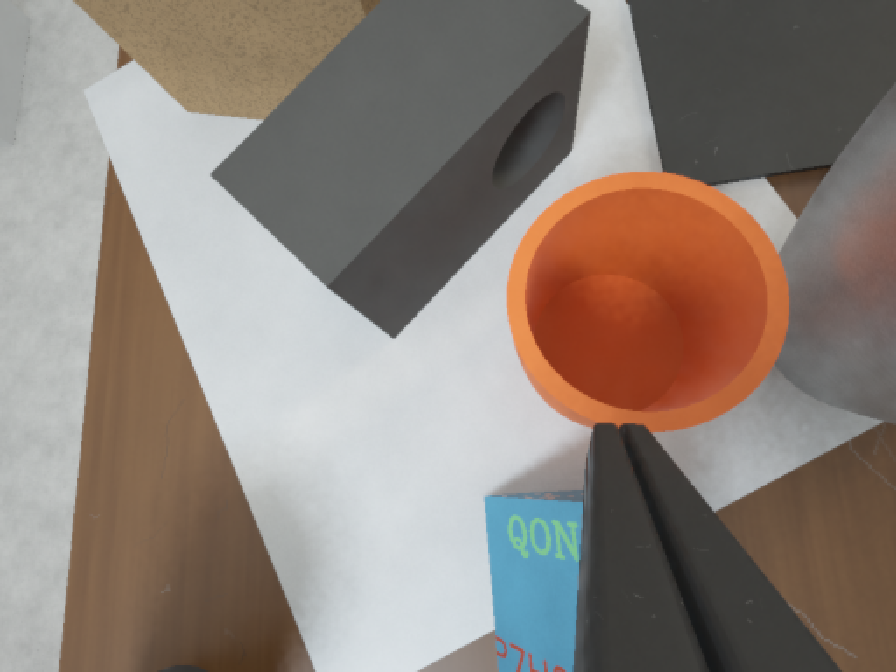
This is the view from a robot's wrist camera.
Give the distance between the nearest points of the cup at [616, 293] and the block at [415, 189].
2.8 centimetres.

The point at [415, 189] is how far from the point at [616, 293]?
8.8 centimetres.

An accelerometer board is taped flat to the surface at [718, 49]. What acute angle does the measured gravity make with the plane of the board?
90 degrees.

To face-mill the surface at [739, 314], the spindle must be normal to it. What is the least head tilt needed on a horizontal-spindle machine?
1 degree.

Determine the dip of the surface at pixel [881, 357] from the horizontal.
83 degrees.

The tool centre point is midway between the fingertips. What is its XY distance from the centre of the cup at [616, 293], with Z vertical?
3.7 centimetres.

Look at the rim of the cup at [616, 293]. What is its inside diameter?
5.5 centimetres.

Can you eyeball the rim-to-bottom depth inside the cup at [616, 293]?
6.2 centimetres.

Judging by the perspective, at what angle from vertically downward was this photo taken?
15 degrees.

